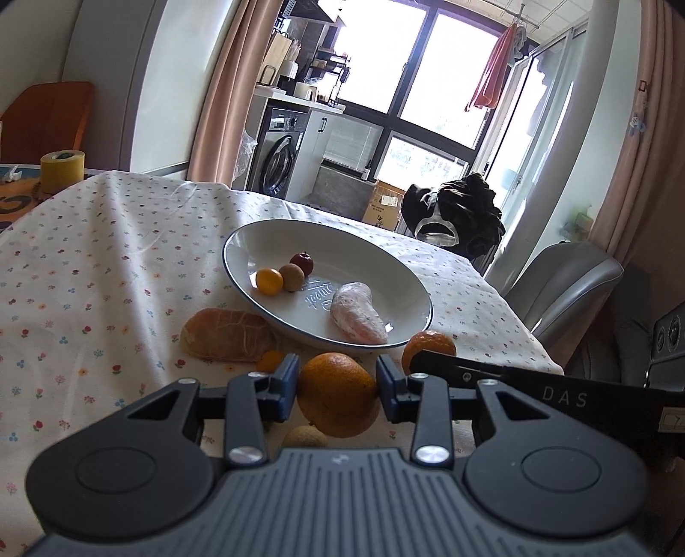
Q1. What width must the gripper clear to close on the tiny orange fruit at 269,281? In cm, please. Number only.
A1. 2.4

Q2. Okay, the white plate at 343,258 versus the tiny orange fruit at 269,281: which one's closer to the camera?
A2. tiny orange fruit

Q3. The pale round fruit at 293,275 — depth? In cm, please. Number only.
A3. 29.0

